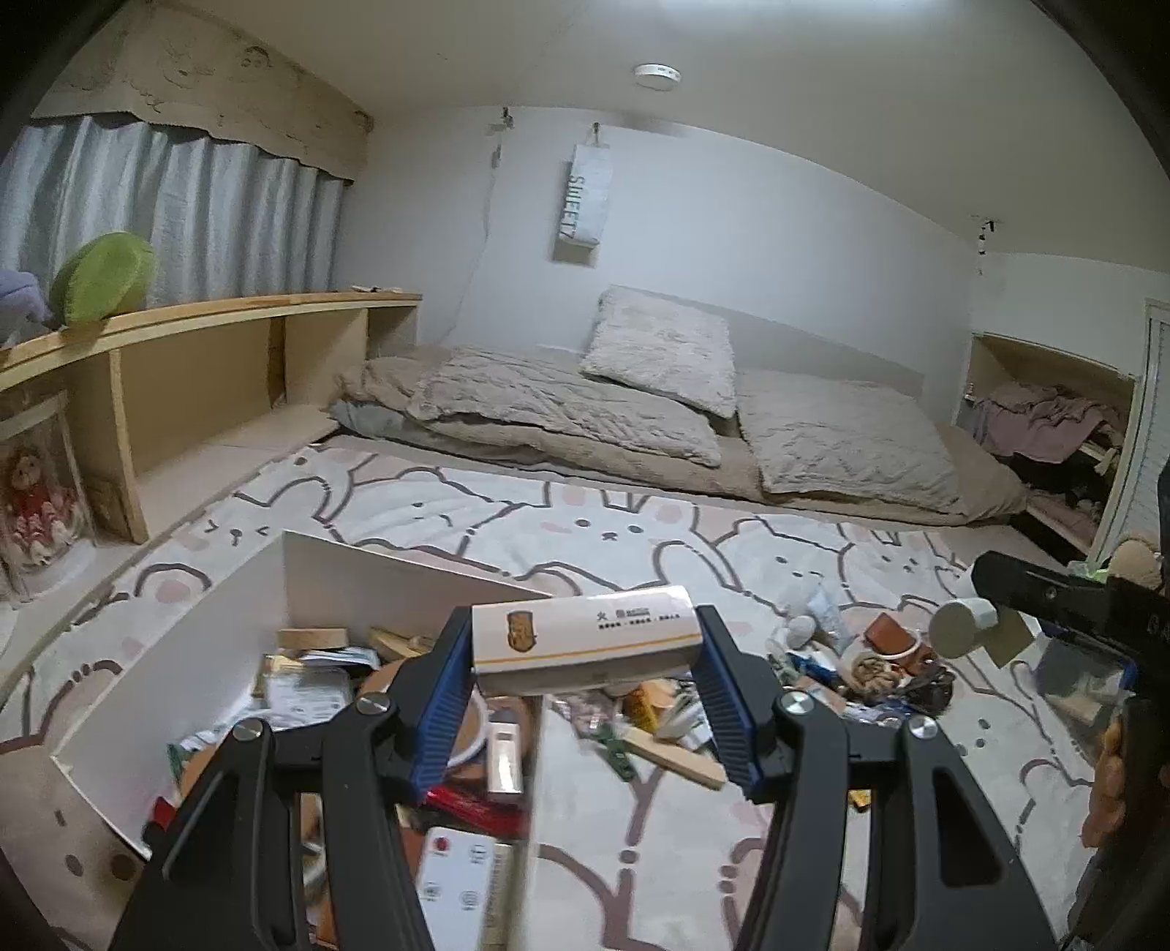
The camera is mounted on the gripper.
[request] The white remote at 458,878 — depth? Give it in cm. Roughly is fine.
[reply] 17 cm
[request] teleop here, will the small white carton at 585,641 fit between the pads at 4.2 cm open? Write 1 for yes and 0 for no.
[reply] 1
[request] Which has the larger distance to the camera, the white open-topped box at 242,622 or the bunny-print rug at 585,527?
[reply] the bunny-print rug
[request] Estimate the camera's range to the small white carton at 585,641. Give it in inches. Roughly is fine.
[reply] 4 in
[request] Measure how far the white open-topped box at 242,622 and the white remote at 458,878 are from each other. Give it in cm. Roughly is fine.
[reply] 26 cm
